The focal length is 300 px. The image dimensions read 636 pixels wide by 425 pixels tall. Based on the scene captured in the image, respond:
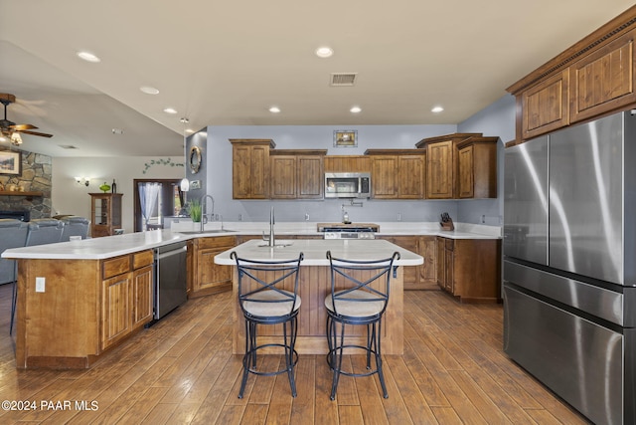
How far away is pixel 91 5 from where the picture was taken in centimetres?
221

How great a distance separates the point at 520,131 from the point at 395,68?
1.38 m

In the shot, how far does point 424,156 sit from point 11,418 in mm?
5245

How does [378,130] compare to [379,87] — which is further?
[378,130]

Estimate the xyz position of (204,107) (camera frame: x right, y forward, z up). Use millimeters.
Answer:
(-1661, 4418, 1524)

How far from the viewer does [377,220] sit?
538cm

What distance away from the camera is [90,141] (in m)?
7.90

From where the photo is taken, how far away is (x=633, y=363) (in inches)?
60.9

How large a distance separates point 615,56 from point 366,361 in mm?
2578

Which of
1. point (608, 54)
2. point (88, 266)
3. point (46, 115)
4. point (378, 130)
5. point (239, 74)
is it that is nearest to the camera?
point (608, 54)

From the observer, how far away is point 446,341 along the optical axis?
285 cm

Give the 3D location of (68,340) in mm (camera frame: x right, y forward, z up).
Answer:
(-1921, 2326, -986)

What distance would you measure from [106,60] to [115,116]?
4.13m

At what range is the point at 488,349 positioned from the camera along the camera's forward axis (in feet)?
8.82

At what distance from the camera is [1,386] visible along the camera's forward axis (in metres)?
2.09

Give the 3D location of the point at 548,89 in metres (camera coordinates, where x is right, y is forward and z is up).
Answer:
(1.67, 2.20, 0.89)

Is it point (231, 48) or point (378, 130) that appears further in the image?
point (378, 130)

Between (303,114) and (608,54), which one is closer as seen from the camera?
(608,54)

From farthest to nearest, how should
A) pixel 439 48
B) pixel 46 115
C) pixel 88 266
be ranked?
pixel 46 115
pixel 439 48
pixel 88 266

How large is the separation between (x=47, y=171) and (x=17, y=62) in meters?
6.45

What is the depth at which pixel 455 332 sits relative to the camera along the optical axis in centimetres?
307

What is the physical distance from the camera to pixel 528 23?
239 cm

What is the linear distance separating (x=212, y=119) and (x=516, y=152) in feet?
14.4
